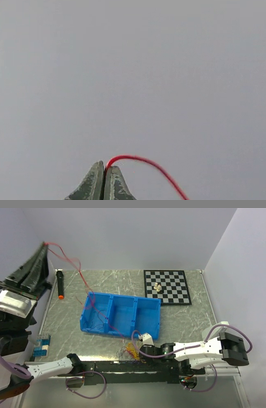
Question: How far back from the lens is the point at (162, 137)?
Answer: 30.4 inches

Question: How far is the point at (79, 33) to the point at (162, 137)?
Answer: 12.5 inches

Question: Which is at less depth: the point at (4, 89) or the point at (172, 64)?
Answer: The point at (4, 89)

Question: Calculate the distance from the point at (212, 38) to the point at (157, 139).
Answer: 12.2 inches

